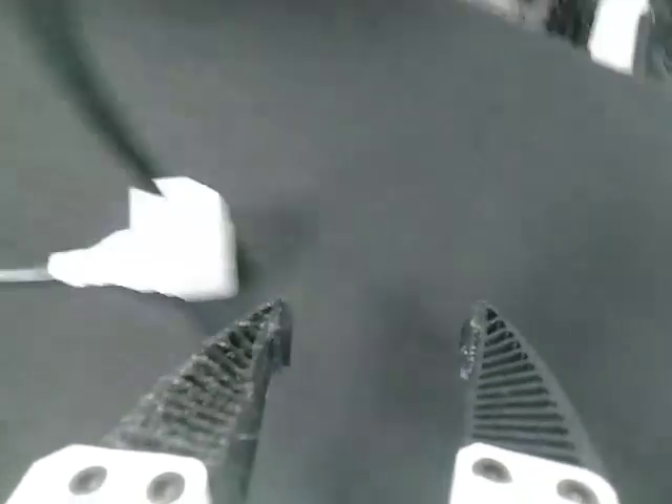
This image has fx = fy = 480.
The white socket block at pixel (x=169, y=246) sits 16.4 centimeters from the camera.
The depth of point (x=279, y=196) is 19.4 centimeters.
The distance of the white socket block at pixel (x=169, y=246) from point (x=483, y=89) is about 15.2 centimeters.
